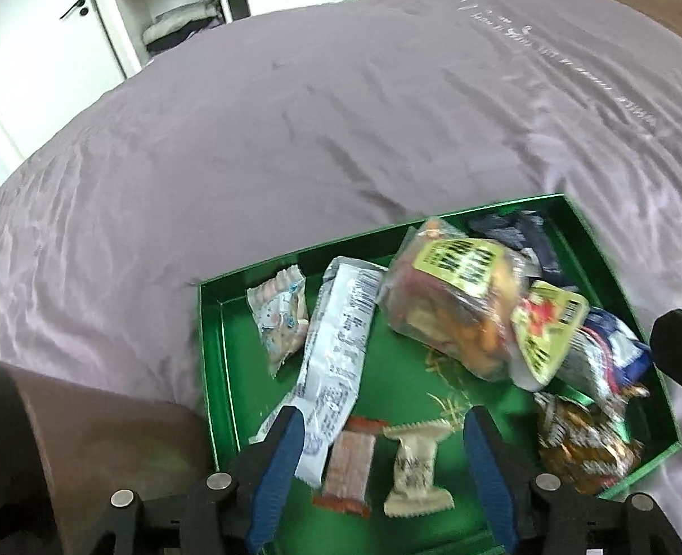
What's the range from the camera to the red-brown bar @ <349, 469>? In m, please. Approx. 0.174 m.
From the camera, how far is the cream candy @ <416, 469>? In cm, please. Approx. 16.5 cm.
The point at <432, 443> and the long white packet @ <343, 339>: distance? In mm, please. Approx. 80 mm.
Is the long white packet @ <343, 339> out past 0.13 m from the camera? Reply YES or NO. YES.
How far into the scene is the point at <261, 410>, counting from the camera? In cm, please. Approx. 21.4 cm.
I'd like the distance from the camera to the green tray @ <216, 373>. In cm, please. Approx. 21.9 cm.
